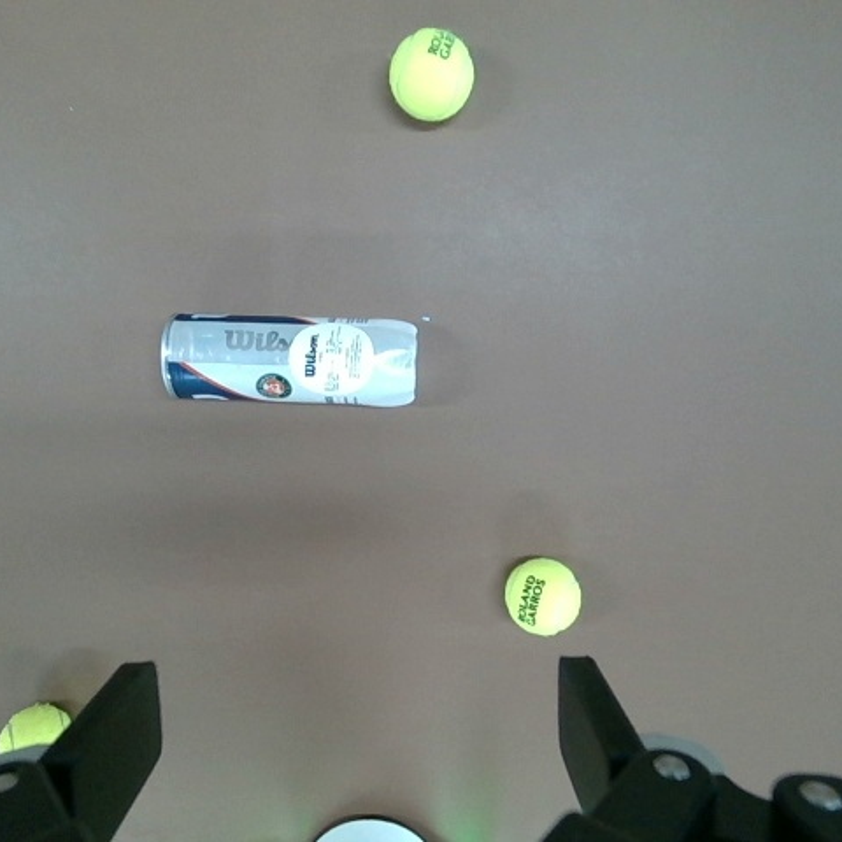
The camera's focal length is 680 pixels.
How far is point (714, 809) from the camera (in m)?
0.098
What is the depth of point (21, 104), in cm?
59.7
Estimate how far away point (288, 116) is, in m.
0.593
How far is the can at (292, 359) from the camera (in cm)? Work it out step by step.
Actual size ≈ 20.9 cm
Endpoints: (161, 355), (414, 364)
Apparent size = √((414 - 161)² + (364 - 355)²) = 253 px
Depth = focal length × actual size / apparent size = 680 × 20.9 / 253 = 56.2 cm
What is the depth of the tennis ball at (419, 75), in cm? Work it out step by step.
Actual size ≈ 6.6 cm
Endpoints: (390, 75), (472, 75)
Apparent size = 472 - 390 = 82 px
Depth = focal length × actual size / apparent size = 680 × 6.6 / 82 = 54.7 cm
